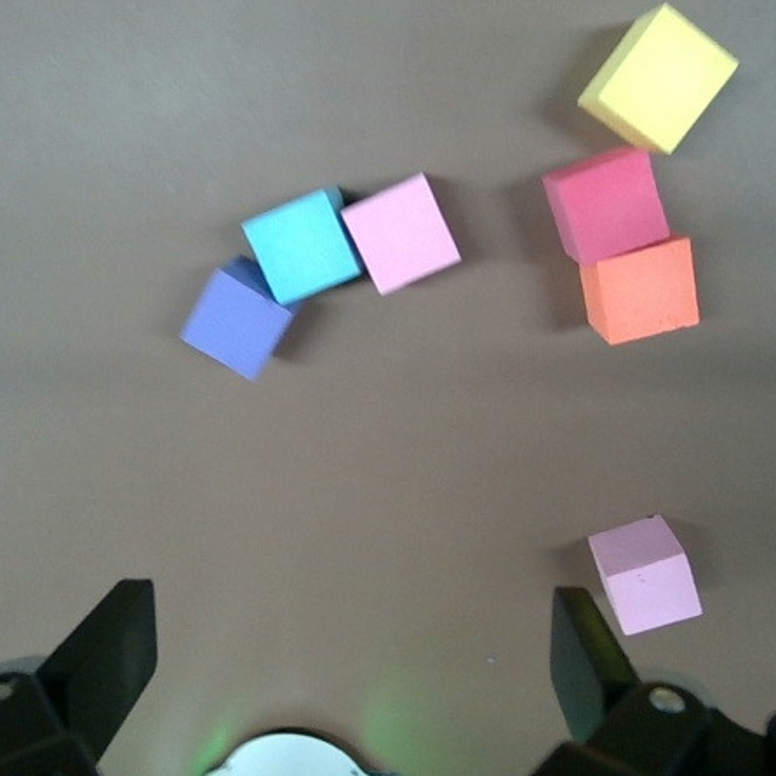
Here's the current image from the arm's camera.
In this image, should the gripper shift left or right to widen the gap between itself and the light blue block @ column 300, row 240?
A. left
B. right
B
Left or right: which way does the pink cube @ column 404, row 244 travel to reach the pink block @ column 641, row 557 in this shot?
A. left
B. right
B
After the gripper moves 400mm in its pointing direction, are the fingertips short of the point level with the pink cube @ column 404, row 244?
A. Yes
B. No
B
